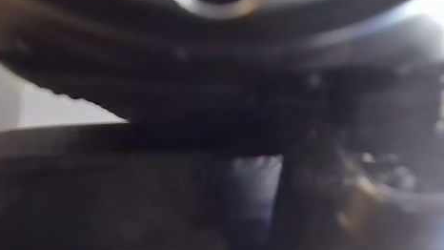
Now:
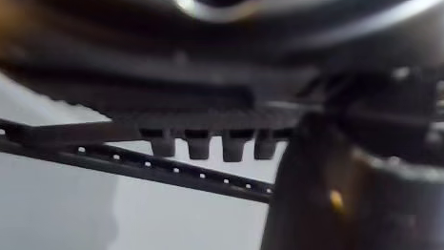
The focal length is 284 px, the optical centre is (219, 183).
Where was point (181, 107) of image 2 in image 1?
on the gripper
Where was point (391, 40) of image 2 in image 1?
on the gripper
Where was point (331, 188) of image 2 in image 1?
on the gripper
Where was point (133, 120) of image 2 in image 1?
on the gripper
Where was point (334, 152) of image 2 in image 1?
on the gripper
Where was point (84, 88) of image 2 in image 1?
on the gripper
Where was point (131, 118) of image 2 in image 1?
on the gripper
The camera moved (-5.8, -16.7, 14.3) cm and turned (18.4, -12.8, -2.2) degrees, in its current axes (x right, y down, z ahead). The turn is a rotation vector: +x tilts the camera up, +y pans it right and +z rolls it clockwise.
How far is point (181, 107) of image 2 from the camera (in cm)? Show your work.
In image 1: it moves with the camera, so can't triangulate
Depth: about 6.1 cm
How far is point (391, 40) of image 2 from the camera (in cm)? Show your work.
In image 1: it moves with the camera, so can't triangulate
Depth: about 4.5 cm
